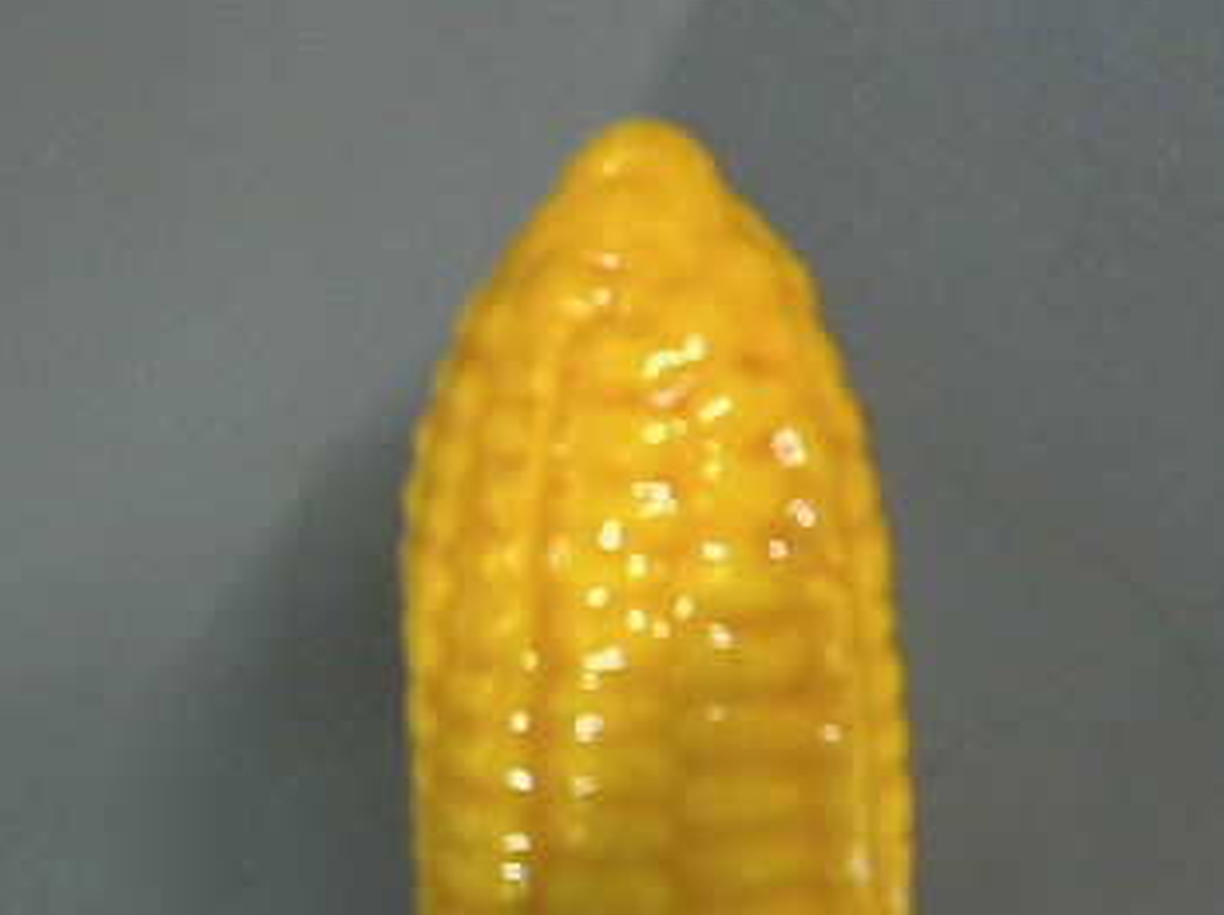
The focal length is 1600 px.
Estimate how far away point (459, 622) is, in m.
0.130
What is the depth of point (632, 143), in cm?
13.9
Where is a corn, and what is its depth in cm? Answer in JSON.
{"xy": [657, 736], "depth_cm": 12.4}
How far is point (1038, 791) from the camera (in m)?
0.191
